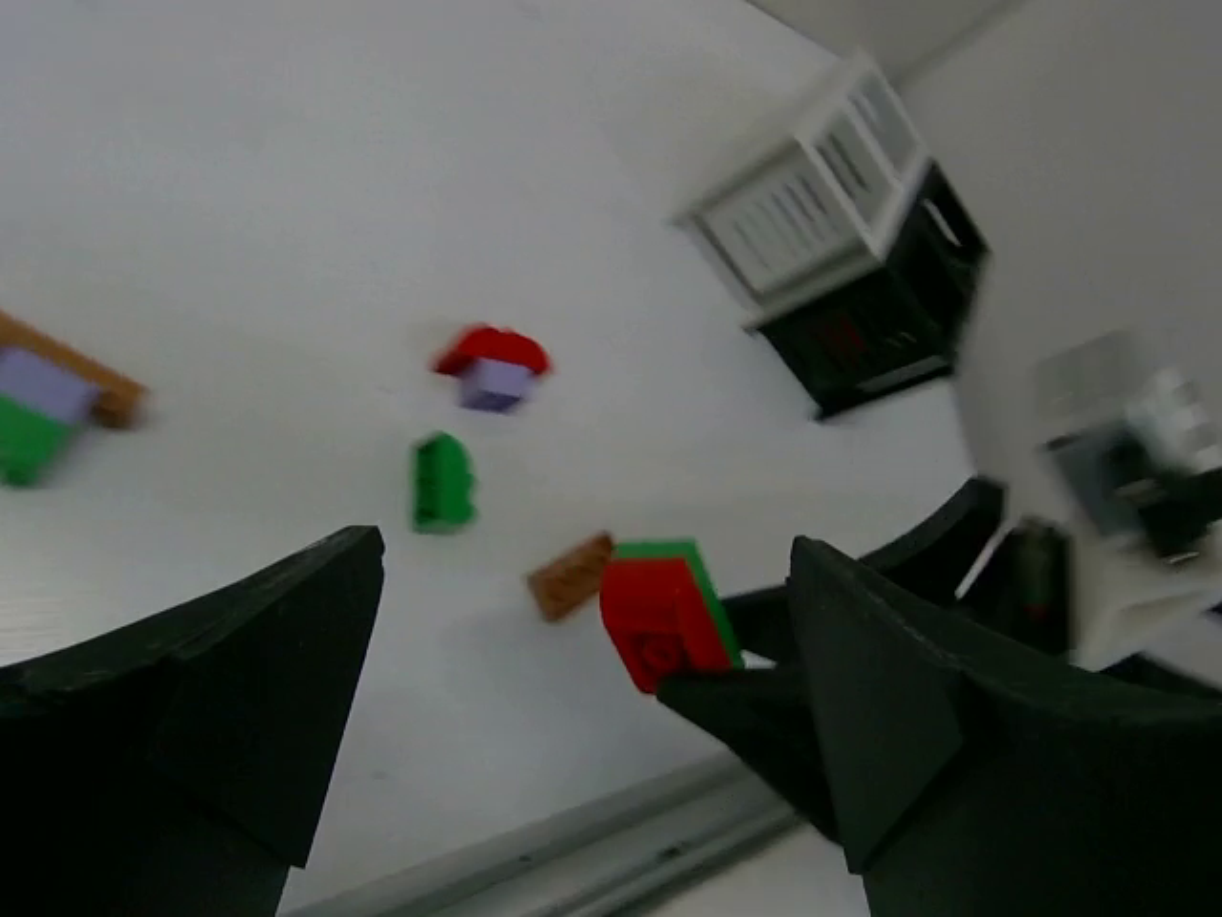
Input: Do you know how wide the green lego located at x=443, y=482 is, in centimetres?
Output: 3.3 cm
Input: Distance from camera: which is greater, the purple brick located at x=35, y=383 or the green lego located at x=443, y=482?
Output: the green lego
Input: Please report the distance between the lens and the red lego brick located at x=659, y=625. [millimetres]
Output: 253 mm
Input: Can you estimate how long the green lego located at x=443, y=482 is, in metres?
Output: 0.050 m
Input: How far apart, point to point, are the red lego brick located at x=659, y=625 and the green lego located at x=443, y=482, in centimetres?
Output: 16.9 cm
